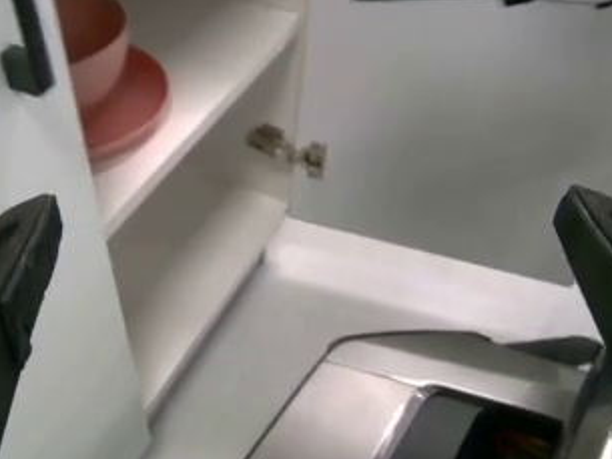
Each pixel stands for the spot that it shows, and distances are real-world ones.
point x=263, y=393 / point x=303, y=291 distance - 7 in
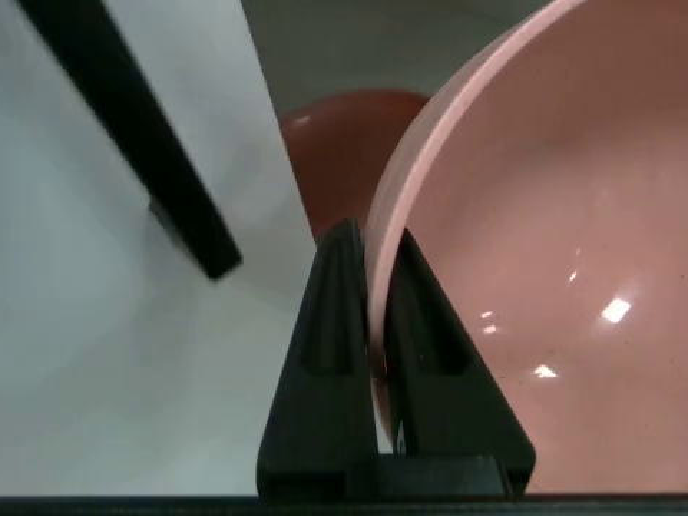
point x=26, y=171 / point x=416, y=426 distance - 4 in
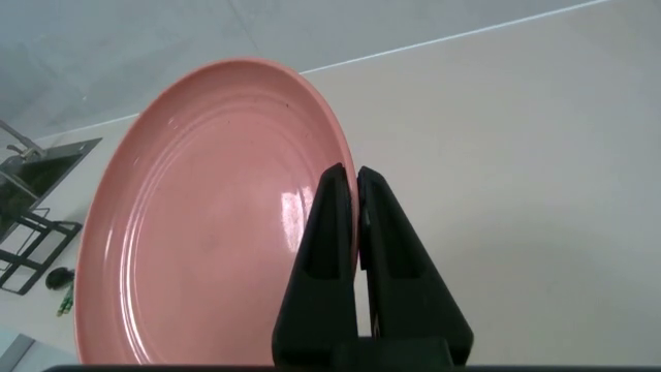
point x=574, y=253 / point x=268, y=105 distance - 10 in
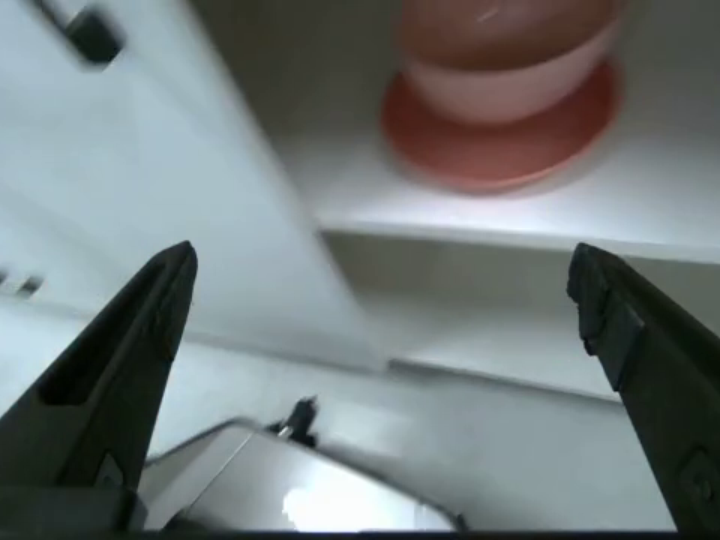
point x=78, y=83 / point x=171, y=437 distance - 25 in
